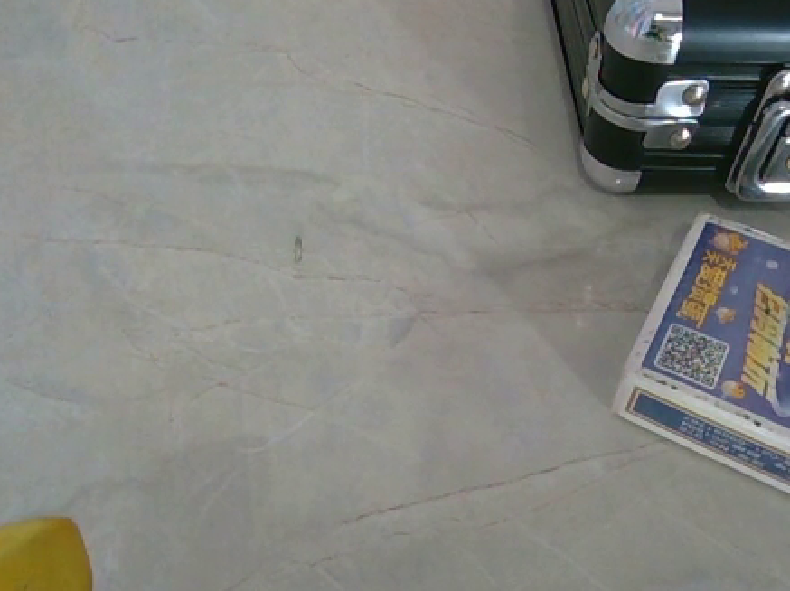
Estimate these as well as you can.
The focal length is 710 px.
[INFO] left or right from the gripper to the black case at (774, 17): Right
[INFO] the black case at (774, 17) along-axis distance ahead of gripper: 113 mm
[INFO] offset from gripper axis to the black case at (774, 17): 81 mm right, then 57 mm up
